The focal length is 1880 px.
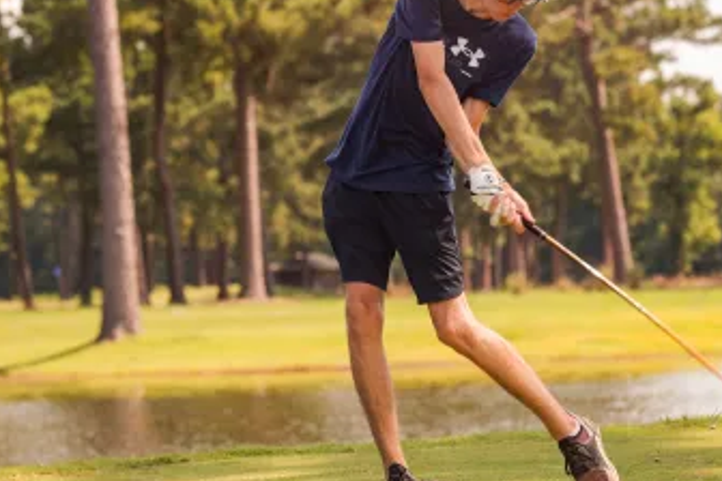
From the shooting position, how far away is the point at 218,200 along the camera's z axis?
75617 mm

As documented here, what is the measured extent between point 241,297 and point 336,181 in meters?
45.5

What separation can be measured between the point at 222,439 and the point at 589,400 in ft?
17.2

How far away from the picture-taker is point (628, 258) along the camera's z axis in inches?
2151

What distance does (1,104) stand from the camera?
64687 millimetres

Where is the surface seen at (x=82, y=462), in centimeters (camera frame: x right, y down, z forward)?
(-184, 147, 1243)

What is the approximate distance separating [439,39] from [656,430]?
16.7 feet

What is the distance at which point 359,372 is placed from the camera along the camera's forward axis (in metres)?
8.13

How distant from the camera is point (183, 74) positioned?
54758 mm

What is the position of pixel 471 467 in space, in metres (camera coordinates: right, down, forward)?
(0.61, 1.24, 10.29)

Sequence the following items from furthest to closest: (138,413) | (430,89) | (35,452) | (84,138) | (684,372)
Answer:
(84,138) → (684,372) → (138,413) → (35,452) → (430,89)

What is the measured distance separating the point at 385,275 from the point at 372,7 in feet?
151

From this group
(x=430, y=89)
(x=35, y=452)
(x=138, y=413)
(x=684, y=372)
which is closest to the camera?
(x=430, y=89)

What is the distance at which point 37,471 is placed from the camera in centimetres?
1193

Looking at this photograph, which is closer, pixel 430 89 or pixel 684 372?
pixel 430 89

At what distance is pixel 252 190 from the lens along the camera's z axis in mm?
51238

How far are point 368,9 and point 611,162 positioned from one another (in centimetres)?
897

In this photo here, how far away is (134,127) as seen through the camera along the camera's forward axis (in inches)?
2694

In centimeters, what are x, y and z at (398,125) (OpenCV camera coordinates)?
(16, -48, 790)

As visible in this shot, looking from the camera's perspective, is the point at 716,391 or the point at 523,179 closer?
the point at 716,391

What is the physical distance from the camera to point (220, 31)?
1997 inches

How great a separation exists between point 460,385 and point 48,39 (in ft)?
130

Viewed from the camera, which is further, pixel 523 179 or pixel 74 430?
pixel 523 179
